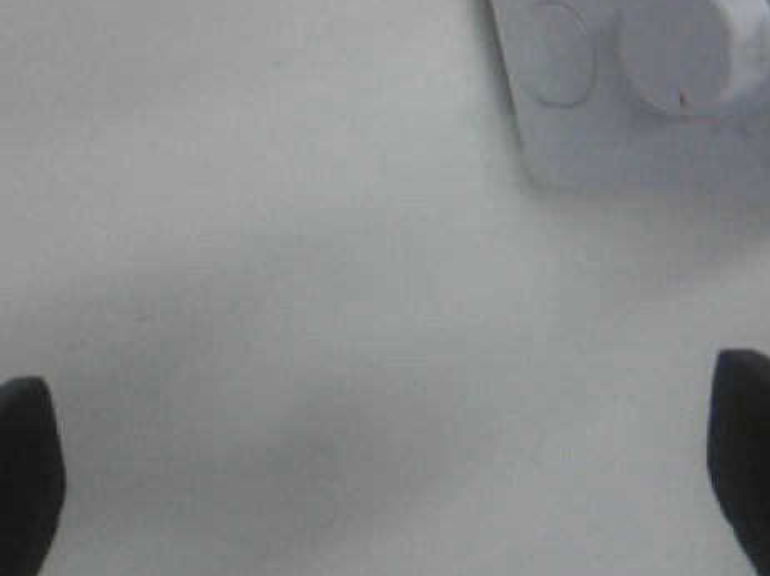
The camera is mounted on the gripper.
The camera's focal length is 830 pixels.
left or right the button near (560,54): Right
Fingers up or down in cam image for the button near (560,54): Up
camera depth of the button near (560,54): 27.7 centimetres
